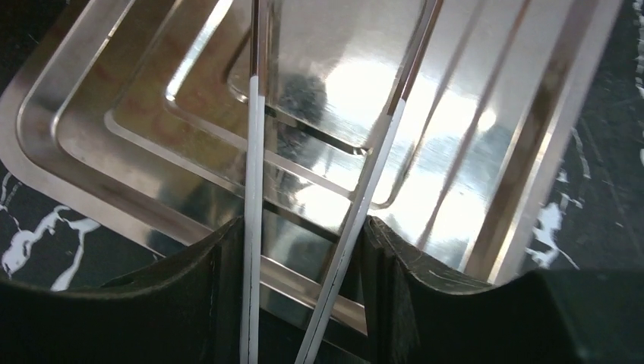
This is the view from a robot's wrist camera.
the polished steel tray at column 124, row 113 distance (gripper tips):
11.1 centimetres
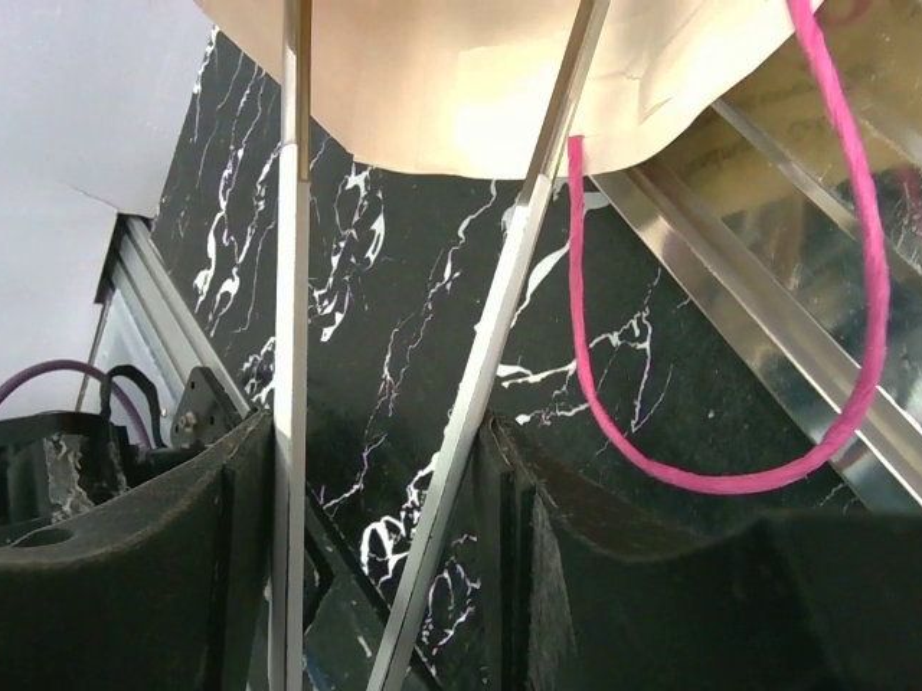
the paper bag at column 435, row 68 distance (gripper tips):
10.4 centimetres
